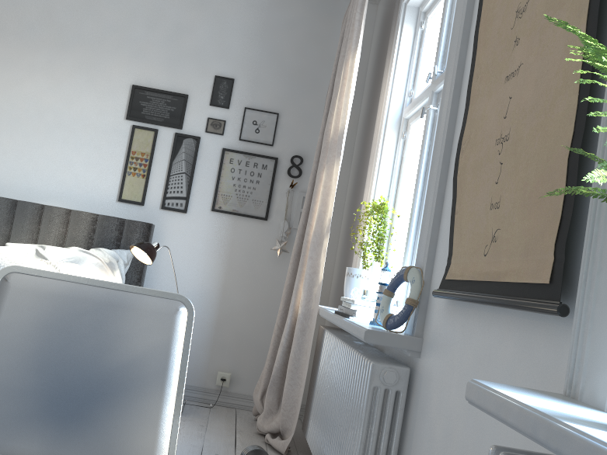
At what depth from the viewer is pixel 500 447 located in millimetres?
1176

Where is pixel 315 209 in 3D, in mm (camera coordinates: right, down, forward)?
(59, -95, 3582)

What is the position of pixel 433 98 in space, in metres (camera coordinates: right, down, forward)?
(0.55, -0.55, 2.97)

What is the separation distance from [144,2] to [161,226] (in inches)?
58.0

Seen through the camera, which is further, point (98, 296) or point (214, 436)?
point (214, 436)

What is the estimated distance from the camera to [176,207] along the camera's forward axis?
14.4 ft

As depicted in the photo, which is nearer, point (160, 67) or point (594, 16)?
point (594, 16)

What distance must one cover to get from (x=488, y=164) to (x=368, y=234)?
1650mm

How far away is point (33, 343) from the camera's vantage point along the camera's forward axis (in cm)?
136

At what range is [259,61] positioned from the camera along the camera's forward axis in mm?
4498

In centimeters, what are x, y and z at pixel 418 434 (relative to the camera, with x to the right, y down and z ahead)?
(34, 62, 208)

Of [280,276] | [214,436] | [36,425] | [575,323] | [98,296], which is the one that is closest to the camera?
[575,323]

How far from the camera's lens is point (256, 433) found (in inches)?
148

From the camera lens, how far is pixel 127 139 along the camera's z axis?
439 cm

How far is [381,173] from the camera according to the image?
11.5 ft

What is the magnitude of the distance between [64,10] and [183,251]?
1757 millimetres

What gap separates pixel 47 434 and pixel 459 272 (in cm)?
110

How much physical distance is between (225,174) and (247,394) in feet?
4.64

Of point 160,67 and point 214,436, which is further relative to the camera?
point 160,67

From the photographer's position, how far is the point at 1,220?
4.12 meters

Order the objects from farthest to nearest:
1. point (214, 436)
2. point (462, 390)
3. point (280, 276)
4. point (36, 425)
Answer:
point (280, 276) → point (214, 436) → point (462, 390) → point (36, 425)

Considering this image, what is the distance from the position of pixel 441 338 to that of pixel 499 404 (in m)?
0.96

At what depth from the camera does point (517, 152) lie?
62.4 inches
